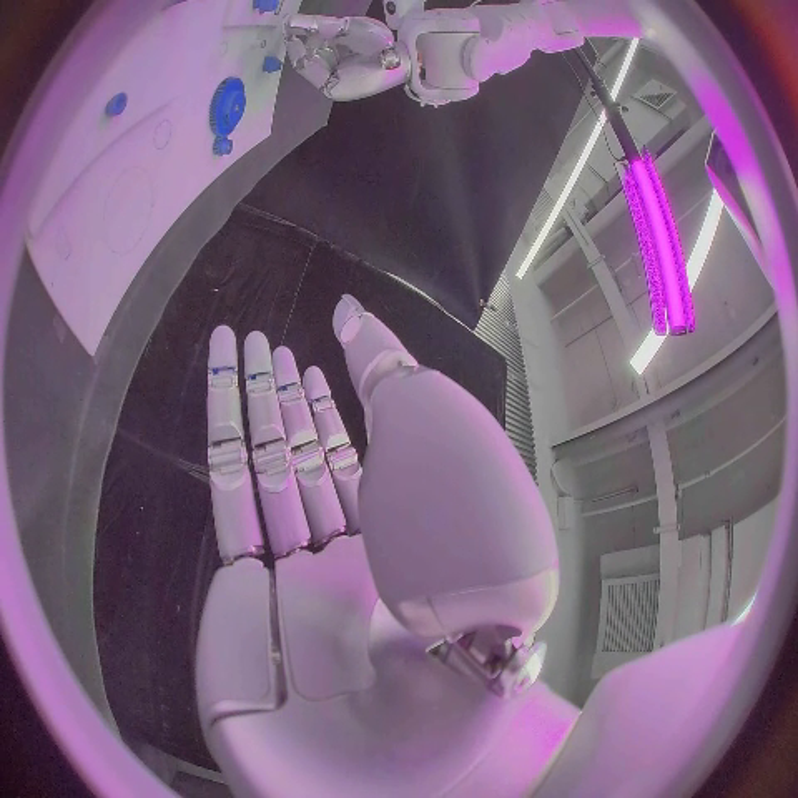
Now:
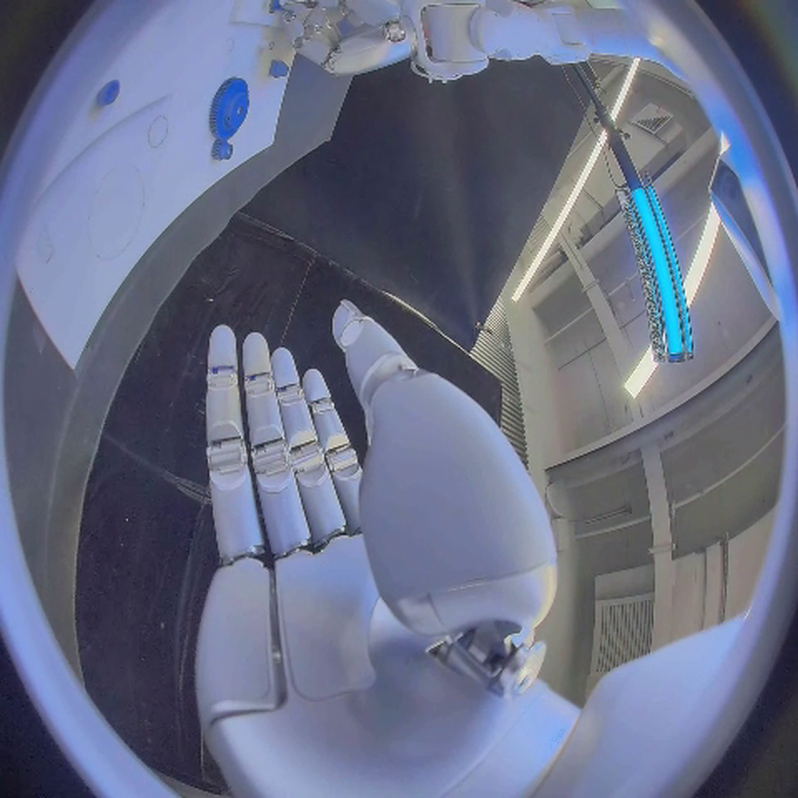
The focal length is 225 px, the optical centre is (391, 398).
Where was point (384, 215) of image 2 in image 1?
[384, 196]
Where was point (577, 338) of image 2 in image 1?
[583, 315]
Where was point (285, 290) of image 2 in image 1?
[288, 276]
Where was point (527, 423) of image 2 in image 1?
[533, 400]
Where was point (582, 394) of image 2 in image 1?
[589, 372]
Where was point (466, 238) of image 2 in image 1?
[467, 216]
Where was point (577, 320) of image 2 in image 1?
[583, 296]
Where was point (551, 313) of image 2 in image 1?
[556, 289]
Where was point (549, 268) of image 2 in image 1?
[554, 244]
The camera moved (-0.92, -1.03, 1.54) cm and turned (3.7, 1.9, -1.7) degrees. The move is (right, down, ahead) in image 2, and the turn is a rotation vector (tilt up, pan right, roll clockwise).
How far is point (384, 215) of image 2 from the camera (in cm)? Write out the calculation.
Same point in image 1: (384, 196)
Lens distortion: too large to triangulate
Depth by eye ≈ 88.3 cm
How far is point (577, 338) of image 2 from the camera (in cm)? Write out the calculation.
Same point in image 1: (583, 315)
Lens distortion: too large to triangulate
Depth by eye ≈ 214.6 cm
